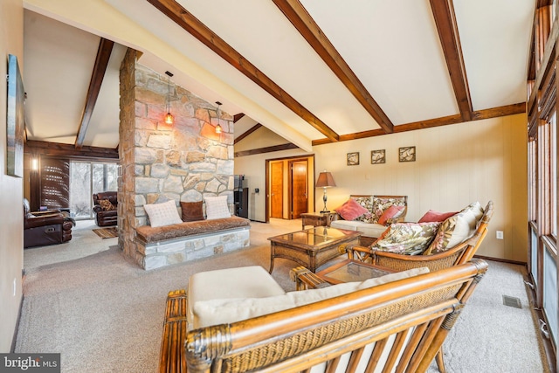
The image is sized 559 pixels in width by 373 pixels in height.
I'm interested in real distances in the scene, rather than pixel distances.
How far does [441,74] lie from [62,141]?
9181mm

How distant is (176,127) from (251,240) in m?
2.55

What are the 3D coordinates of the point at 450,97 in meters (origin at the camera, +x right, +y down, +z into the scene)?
(2.52, -1.32, 3.50)

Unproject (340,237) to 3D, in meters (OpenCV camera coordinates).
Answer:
(0.77, 0.64, 3.00)

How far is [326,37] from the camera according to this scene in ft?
9.05

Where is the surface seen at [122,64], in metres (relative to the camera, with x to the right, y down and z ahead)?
(-2.80, -2.18, 4.23)

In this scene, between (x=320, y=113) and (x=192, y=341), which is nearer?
(x=192, y=341)

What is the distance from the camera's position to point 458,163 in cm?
388

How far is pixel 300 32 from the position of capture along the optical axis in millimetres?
2668

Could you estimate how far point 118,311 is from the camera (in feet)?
6.99

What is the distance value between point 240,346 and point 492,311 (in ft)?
8.92

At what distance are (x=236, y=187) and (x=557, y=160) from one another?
671 cm

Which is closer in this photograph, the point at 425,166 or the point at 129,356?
the point at 129,356

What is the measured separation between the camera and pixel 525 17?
2.24 m

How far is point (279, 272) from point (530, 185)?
125 inches

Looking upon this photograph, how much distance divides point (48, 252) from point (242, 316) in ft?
16.8

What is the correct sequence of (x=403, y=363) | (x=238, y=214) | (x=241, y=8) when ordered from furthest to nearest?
(x=238, y=214)
(x=241, y=8)
(x=403, y=363)

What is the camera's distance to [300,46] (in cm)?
302

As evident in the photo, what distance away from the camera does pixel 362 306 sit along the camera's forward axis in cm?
59

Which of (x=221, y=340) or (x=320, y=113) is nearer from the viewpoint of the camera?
(x=221, y=340)

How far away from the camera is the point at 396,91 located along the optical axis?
355cm

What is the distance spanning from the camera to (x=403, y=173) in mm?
4430

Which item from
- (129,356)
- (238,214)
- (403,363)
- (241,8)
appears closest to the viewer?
(403,363)
